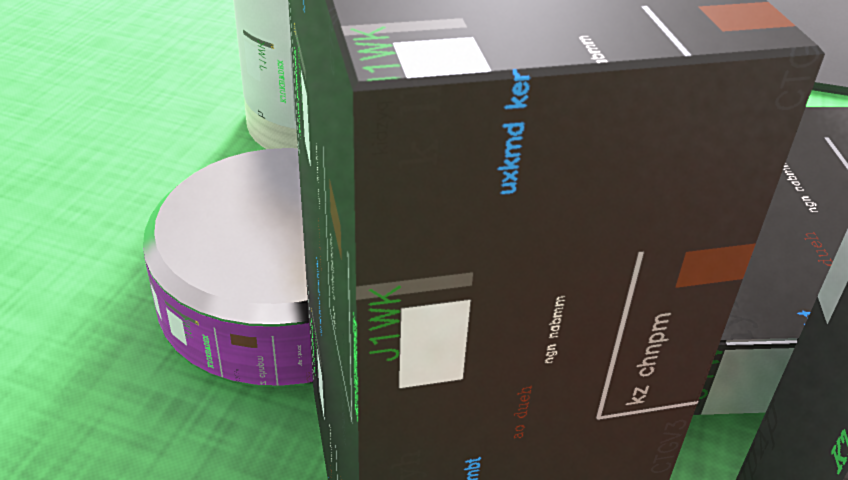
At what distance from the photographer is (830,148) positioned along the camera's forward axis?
0.327 m

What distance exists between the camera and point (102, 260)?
1.026 ft

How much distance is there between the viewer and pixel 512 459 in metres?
0.155

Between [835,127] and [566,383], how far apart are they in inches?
9.61

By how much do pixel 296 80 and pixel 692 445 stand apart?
0.520 feet

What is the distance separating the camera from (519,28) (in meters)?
0.113

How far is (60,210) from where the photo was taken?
0.333 metres

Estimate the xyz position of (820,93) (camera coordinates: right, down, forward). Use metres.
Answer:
(0.187, -0.069, 0.420)

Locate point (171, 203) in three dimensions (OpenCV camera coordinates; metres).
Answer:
(-0.080, -0.012, 0.283)

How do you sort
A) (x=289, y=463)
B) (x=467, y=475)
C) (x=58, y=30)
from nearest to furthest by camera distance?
(x=467, y=475), (x=289, y=463), (x=58, y=30)

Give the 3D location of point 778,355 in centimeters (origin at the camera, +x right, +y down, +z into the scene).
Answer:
(10.1, 3.3, 25.5)

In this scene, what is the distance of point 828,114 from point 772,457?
0.177m

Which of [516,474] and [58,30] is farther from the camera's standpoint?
[58,30]

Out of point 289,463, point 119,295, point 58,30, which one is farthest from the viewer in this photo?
point 58,30

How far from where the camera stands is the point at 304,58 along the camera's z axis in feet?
0.536

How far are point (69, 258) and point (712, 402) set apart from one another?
8.65 inches

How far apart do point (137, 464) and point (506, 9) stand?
0.186 metres

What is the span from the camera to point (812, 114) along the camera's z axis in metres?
0.345

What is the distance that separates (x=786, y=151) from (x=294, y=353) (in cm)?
16.8

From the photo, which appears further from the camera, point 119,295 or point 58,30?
point 58,30

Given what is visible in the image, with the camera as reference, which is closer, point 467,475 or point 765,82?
point 765,82

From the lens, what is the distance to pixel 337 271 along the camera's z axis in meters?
0.145

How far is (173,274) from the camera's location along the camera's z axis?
25.8 cm
